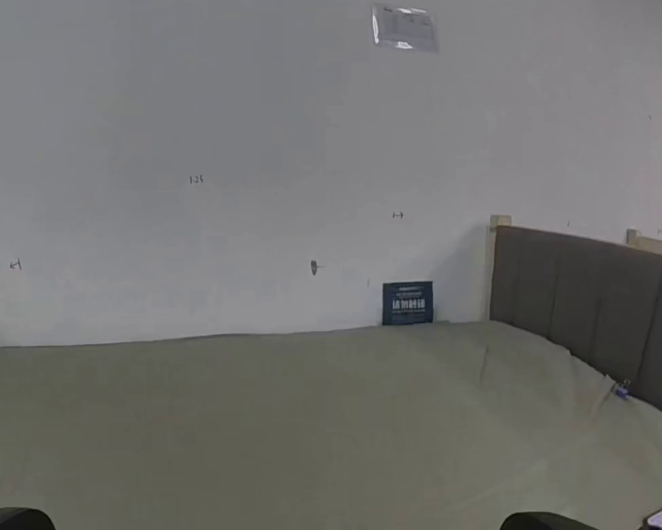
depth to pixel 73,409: 24 in
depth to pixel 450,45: 46 in
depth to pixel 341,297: 48 in
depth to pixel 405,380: 30 in
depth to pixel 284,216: 45 in
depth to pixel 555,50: 49 in
